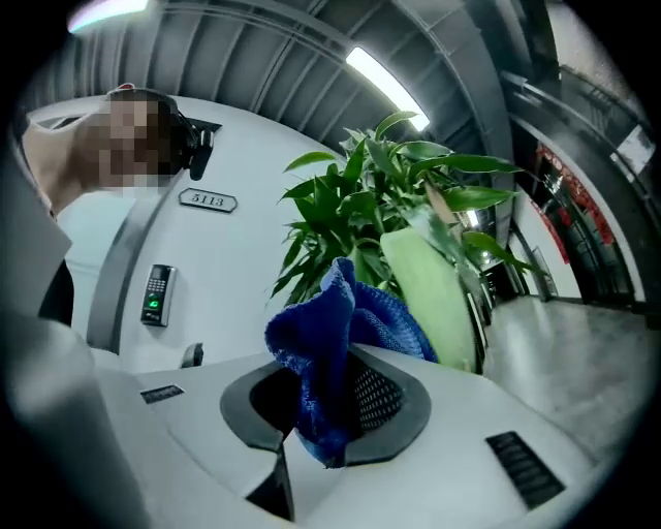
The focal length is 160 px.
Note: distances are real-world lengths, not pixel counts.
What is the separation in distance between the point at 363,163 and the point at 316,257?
23.2 cm

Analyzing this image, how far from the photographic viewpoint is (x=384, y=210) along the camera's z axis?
0.351 metres

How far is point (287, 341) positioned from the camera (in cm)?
7.4

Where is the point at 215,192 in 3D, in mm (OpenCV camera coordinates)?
(-533, -327, 585)

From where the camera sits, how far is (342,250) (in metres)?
0.347

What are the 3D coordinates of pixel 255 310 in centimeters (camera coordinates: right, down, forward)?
(-25.5, 15.9, 48.6)

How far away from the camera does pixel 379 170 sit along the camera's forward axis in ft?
1.087

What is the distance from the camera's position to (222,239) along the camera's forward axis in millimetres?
525

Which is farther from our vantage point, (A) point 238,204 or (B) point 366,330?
(A) point 238,204

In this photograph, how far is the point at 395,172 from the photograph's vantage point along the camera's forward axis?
30.6cm

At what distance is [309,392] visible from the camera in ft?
0.242

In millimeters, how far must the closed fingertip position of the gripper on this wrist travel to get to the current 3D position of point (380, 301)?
51

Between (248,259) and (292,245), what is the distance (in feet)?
0.699

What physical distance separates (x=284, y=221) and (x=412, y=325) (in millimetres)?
737

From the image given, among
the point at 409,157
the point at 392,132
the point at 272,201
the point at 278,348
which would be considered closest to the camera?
the point at 278,348

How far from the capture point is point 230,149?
0.762 m

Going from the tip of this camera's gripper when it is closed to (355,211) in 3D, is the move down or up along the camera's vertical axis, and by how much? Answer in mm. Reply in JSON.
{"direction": "up", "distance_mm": 164}

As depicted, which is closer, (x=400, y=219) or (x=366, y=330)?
(x=366, y=330)

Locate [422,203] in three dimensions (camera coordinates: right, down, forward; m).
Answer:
(0.161, -0.107, 0.241)

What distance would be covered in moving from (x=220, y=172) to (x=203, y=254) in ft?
1.649

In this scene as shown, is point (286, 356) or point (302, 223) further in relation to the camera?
point (302, 223)

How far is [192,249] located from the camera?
444 millimetres

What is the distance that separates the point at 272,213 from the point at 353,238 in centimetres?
53.3

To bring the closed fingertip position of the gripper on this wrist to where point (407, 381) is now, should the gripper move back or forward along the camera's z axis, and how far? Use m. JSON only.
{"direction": "back", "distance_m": 0.049}

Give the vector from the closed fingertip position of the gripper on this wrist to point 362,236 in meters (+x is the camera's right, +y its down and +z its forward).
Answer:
(0.081, -0.119, 0.260)

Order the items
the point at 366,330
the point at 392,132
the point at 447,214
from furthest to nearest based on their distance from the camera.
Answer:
1. the point at 392,132
2. the point at 447,214
3. the point at 366,330

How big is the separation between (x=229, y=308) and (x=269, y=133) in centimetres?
147.5
